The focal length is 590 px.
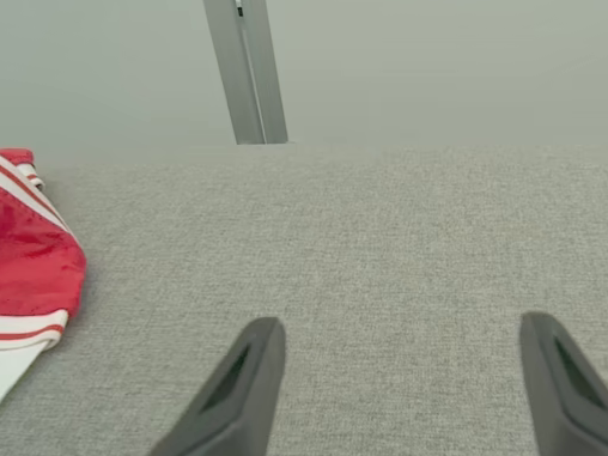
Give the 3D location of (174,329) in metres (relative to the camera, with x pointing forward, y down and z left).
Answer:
(0.273, 0.047, 0.059)

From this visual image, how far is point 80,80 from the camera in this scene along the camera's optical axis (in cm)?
85.7

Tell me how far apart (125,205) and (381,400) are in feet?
0.777

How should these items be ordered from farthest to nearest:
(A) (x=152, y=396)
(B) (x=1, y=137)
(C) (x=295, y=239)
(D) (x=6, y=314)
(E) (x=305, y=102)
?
(B) (x=1, y=137) → (E) (x=305, y=102) → (C) (x=295, y=239) → (D) (x=6, y=314) → (A) (x=152, y=396)

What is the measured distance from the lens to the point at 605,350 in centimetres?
22.5

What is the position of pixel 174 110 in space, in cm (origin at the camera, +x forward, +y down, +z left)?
(85.7, -15.9, 17.6)

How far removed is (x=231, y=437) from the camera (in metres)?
0.080

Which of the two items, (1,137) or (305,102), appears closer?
(305,102)

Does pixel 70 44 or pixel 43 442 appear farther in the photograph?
pixel 70 44

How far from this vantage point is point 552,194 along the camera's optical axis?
1.125 feet

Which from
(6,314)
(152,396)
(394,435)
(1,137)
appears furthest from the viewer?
(1,137)

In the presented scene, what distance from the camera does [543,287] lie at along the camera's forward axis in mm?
263

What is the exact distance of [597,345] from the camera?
228mm

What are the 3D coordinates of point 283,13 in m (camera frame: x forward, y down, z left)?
(0.766, -0.263, 0.024)

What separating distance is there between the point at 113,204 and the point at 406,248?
19.9 centimetres

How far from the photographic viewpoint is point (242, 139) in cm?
86.1

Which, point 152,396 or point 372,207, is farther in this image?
point 372,207

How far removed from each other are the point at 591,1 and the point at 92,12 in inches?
24.32

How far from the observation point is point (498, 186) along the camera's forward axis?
1.183ft

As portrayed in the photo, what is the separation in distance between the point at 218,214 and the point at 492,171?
0.587 feet

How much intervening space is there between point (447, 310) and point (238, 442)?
0.192 m

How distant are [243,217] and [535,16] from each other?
21.02 inches

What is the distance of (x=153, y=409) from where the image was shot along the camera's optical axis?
9.21 inches
